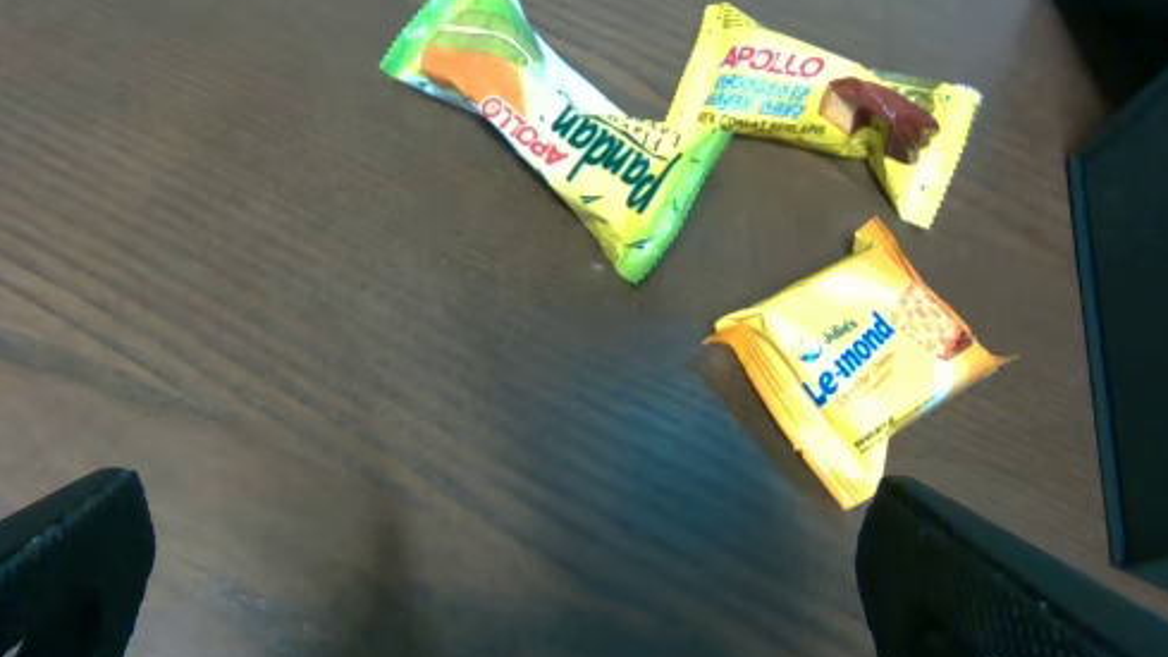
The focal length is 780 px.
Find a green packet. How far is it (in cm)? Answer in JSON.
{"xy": [624, 166], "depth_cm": 24.0}
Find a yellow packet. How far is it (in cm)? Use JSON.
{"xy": [858, 350], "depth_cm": 21.9}
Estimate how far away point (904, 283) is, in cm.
23.4
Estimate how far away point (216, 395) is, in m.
0.208
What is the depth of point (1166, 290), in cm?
24.5
